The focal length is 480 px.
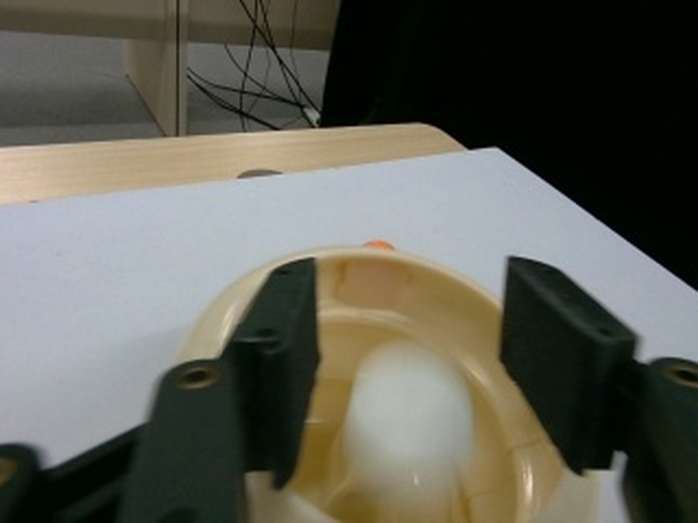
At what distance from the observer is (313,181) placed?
0.359 metres

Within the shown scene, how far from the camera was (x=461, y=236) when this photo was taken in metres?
0.348

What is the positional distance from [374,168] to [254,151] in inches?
4.12

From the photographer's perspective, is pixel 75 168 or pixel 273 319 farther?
pixel 75 168

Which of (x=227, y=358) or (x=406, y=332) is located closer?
(x=227, y=358)

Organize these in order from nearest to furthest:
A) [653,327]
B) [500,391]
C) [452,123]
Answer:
1. [500,391]
2. [653,327]
3. [452,123]

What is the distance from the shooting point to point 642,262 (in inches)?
14.89

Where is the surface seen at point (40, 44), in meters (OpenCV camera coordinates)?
(-1.299, -0.916, 2.051)

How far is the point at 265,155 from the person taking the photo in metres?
0.411

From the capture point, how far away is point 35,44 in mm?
2039

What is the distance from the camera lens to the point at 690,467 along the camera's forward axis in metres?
0.052

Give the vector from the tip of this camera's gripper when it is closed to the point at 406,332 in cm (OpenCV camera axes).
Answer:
(0.3, 1.5, 3.9)

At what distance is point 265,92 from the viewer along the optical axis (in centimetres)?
189.1

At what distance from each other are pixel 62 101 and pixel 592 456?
208.5 cm

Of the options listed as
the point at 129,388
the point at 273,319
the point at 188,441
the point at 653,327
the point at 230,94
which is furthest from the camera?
the point at 230,94

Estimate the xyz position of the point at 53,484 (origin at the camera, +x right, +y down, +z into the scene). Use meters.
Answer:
(-0.036, 0.027, 0.059)

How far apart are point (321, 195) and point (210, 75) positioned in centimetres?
178.4

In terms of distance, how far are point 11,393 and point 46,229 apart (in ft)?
0.338

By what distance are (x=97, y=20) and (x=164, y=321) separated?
1467 millimetres

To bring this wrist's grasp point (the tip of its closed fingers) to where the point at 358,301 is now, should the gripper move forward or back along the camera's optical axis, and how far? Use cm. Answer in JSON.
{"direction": "forward", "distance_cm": 3.8}

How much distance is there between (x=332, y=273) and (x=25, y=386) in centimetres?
13.8

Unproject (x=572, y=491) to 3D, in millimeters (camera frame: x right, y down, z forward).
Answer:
(43, 45, 89)

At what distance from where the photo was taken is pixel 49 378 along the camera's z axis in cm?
19.8

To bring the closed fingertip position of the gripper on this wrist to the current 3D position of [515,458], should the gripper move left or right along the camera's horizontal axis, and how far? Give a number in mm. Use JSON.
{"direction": "right", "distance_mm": 26}

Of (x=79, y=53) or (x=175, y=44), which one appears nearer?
(x=175, y=44)

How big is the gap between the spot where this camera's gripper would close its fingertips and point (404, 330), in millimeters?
42

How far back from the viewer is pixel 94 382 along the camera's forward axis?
20.0 cm
